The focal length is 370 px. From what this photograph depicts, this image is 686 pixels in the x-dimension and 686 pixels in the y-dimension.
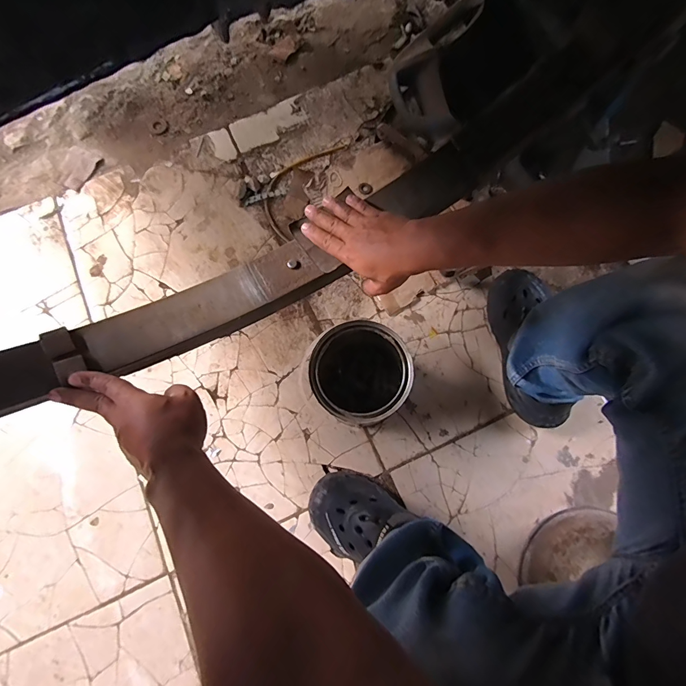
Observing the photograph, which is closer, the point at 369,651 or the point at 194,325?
the point at 369,651

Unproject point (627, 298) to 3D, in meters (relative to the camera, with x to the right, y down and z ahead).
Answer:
(0.252, -0.040, 0.329)

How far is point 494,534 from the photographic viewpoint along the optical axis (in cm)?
60.8

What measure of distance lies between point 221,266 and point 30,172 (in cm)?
50.2

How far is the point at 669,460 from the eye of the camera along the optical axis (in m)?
0.323

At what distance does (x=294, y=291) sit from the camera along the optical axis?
0.479 meters

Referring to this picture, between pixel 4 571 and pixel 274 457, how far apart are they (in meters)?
0.495

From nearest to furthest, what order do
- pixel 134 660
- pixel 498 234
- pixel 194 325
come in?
pixel 498 234
pixel 194 325
pixel 134 660

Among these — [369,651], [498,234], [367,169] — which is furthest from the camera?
[367,169]

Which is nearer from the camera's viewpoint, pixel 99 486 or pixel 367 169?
pixel 99 486

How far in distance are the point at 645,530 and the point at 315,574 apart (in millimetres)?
369

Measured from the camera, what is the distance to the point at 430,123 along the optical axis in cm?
78.5

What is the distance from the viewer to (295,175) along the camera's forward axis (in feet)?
2.612

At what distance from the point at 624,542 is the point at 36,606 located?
34.95 inches

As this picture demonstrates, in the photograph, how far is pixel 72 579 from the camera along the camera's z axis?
0.641 metres

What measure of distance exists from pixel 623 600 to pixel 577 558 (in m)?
0.216

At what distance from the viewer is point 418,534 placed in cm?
45.5

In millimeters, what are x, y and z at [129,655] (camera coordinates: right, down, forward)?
(-353, 516, 613)

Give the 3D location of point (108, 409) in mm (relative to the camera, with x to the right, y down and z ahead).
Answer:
(-231, 66, 366)

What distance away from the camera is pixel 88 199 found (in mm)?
812

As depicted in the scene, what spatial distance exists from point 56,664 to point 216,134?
1.033 metres

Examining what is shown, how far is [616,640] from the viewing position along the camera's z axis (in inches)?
10.27
